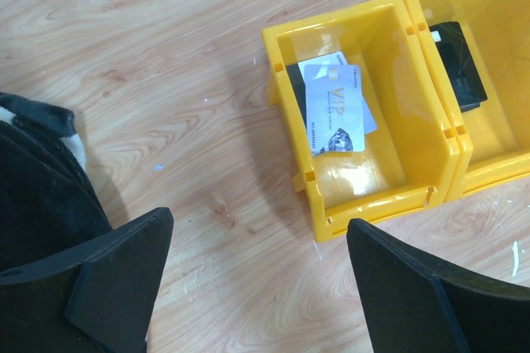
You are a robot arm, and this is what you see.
For alignment with the bin seen at (377, 184), what lateral step should the arm take in inches? A rough figure will do.
right: 5 inches

The bin seen at (377, 184) — depth in inches? A rough figure will do.
~12 inches

